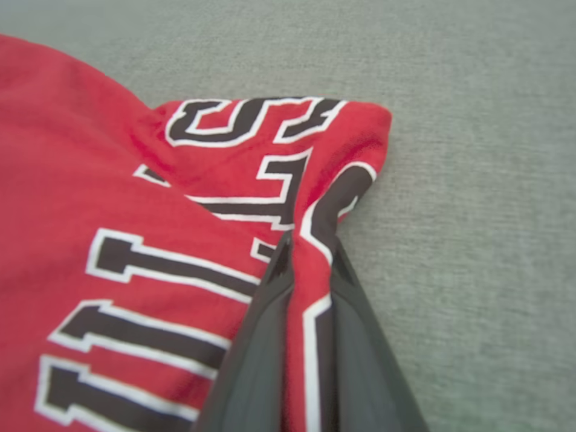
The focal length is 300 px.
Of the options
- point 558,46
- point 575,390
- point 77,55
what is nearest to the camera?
point 575,390

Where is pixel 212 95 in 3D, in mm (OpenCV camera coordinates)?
(-37, -60, 148)

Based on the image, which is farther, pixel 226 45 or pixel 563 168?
pixel 226 45

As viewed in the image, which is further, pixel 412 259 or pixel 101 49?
pixel 101 49

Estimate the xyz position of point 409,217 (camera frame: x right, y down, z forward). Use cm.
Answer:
(4.3, 0.0, 10.5)

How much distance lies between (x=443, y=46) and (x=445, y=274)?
11.9 centimetres

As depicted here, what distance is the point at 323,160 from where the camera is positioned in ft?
0.341

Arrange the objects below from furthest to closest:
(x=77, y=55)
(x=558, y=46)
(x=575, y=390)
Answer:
1. (x=77, y=55)
2. (x=558, y=46)
3. (x=575, y=390)

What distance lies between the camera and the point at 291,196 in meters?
0.108

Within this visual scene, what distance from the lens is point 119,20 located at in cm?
20.9

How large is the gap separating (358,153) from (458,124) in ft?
0.159

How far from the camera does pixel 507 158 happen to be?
4.26 inches

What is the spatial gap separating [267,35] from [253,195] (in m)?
0.110

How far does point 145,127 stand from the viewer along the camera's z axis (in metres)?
0.135

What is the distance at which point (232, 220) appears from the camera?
0.363 ft

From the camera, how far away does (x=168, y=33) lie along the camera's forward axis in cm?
18.6

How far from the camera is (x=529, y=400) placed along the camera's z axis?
7.4cm

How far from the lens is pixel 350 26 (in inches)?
6.42

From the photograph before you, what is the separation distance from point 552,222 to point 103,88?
19.3 cm

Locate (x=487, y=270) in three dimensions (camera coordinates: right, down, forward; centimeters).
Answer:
(6.3, 1.7, 9.1)

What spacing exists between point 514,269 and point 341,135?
0.071 metres

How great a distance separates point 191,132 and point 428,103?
0.102 metres

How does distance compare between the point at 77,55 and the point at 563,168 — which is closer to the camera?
the point at 563,168
